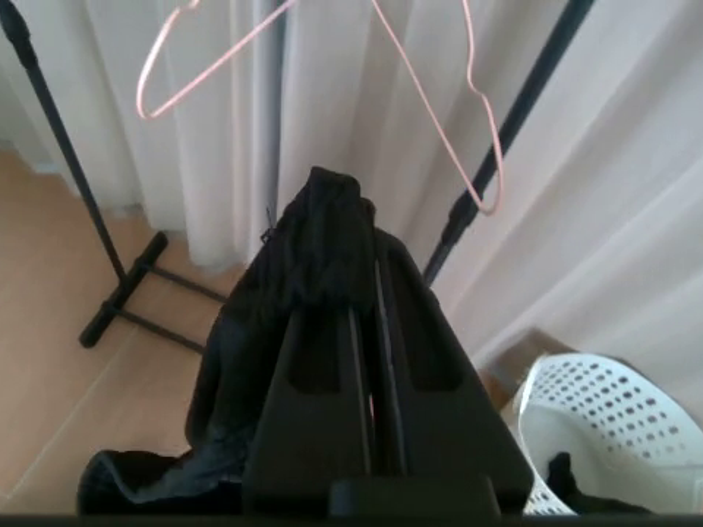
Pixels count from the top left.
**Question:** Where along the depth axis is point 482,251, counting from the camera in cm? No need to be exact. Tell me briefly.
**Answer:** From the viewpoint of this photo, point 482,251 is 104 centimetres away.

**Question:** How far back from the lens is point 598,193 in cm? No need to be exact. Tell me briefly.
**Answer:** Along the camera's viewing axis, point 598,193 is 78 centimetres out.

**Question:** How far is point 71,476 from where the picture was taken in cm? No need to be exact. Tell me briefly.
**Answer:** Seen from the camera, point 71,476 lies at a depth of 111 centimetres.

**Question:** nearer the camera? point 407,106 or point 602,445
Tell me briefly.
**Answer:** Out of point 407,106 and point 602,445, closest to the camera is point 407,106.

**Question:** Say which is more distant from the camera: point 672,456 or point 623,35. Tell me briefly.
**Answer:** Checking point 672,456 against point 623,35, the farther from the camera turns out to be point 672,456.

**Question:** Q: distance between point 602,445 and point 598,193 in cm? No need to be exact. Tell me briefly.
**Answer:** In the real scene, point 602,445 and point 598,193 are separated by 83 centimetres, point to point.

